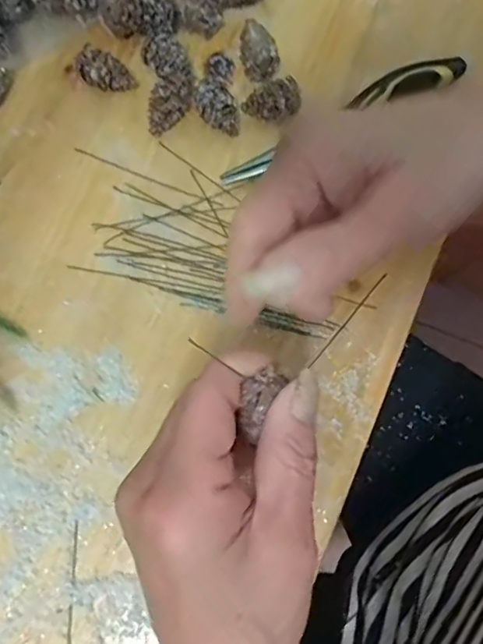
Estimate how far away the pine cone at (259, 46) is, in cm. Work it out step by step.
Edge pixels: (247, 19), (267, 79)
Actual size ≈ 4.0 cm
Size in pixels = √((267 - 247)² + (79 - 19)²) = 63 px
Focal length ≈ 510 px
Depth = focal length × actual size / size in pixels = 510 × 4.0 / 63 = 32.4 cm
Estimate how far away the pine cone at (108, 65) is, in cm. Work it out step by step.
Edge pixels: (83, 46), (135, 88)
Actual size ≈ 4.1 cm
Size in pixels = √((135 - 83)² + (88 - 46)²) = 67 px
Depth = focal length × actual size / size in pixels = 510 × 4.1 / 67 = 31.2 cm
